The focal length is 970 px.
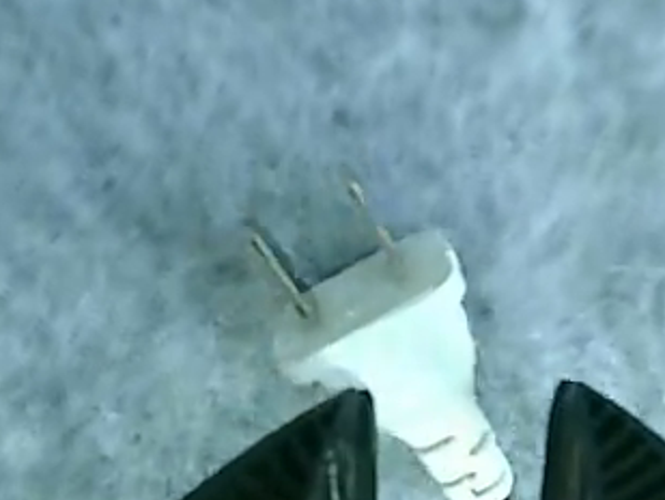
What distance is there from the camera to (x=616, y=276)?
11.9cm

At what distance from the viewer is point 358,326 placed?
120 millimetres

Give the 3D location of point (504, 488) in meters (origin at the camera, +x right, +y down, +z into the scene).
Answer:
(0.024, 0.033, 0.133)

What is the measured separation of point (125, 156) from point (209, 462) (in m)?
0.04

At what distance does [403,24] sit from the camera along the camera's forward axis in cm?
10.9

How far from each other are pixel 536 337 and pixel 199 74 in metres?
0.05

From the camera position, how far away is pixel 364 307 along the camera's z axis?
0.12 metres

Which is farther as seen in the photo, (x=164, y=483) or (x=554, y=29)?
(x=164, y=483)

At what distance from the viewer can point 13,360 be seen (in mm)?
136

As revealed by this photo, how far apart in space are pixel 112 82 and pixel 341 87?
2.7cm

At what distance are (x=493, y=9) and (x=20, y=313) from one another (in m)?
0.07

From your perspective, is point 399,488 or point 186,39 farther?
point 399,488

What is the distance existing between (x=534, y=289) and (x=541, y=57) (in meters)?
0.03

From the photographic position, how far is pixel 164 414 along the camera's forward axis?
0.448ft

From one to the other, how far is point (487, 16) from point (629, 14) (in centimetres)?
1.6

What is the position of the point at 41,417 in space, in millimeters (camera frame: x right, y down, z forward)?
(-39, 23, 139)

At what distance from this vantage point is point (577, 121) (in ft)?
0.36

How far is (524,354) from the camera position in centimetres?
12.5

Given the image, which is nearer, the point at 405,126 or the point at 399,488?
the point at 405,126

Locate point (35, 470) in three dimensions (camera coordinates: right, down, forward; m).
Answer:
(-0.041, 0.031, 0.143)

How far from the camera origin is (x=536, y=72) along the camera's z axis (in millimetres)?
109
